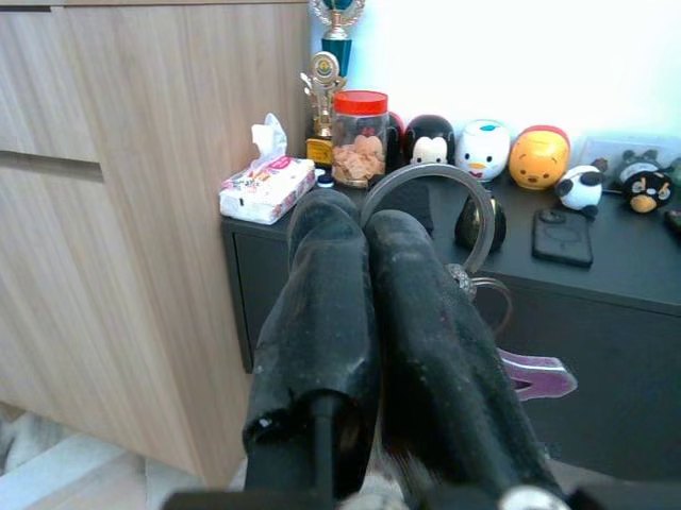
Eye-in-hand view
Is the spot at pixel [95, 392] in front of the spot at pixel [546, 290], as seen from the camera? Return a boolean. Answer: False
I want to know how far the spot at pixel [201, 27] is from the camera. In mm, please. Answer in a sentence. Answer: Along the camera's viewing axis, the spot at pixel [201, 27] is 590mm out.
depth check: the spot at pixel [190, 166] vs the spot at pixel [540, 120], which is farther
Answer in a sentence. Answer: Of the two, the spot at pixel [190, 166] and the spot at pixel [540, 120], the farther is the spot at pixel [540, 120].
